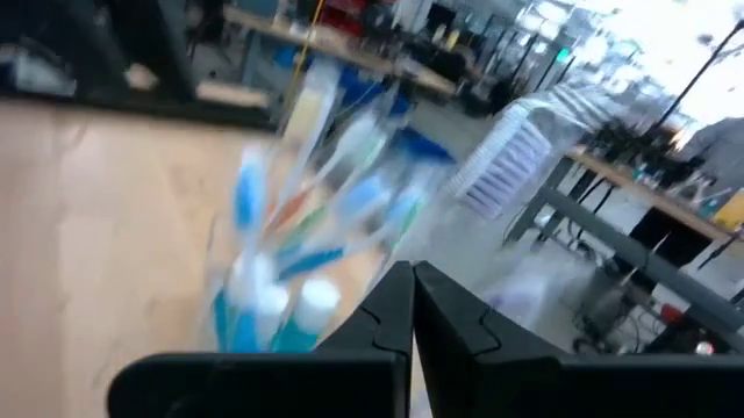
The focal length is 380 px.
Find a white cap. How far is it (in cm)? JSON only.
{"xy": [319, 300], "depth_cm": 20.5}
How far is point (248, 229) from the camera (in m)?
0.161
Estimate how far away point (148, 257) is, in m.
0.305
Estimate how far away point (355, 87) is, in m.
3.252
